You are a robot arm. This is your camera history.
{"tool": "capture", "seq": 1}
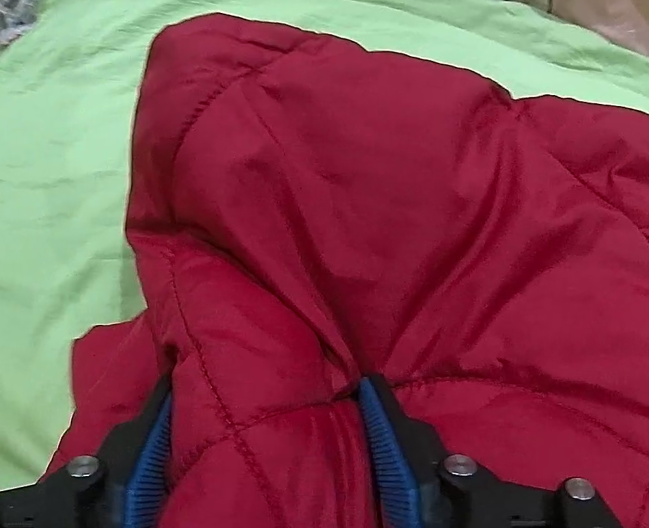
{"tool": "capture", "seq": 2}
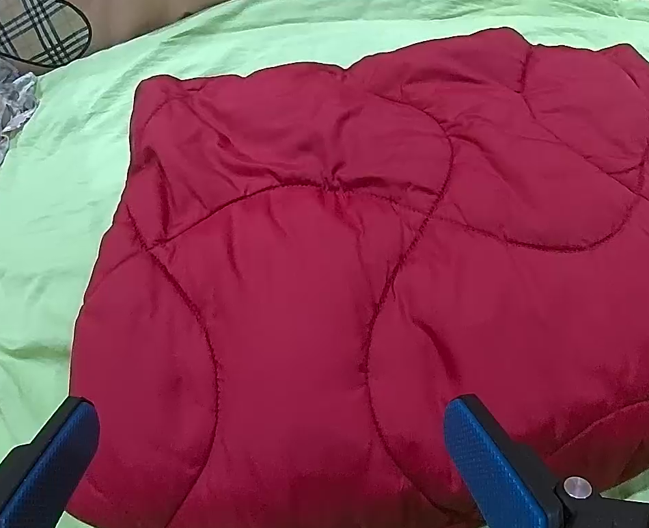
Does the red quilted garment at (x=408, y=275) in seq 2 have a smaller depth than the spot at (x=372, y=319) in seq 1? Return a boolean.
false
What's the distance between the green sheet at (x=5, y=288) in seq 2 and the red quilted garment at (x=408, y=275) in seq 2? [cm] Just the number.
36.1
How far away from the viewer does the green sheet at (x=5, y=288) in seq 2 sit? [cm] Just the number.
31.4
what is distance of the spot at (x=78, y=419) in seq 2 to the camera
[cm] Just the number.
8.8
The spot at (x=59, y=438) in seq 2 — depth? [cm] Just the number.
7.8
